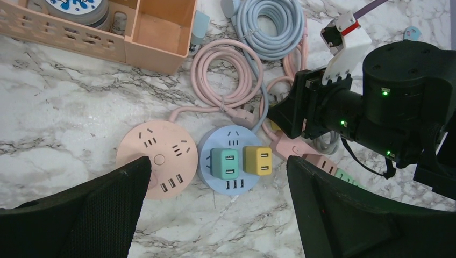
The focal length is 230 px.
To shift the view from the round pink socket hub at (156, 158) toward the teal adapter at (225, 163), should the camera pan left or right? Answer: Right
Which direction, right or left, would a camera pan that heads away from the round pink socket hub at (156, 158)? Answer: Right
